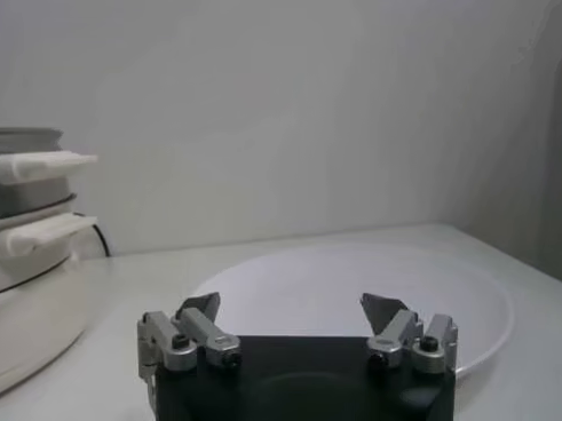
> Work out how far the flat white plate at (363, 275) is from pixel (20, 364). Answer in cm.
37.2
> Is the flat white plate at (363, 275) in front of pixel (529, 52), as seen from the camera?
yes
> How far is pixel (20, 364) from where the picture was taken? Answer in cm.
31.0
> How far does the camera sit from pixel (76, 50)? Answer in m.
0.627
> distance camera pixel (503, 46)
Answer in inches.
26.0
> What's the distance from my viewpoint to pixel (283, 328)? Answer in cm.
38.0
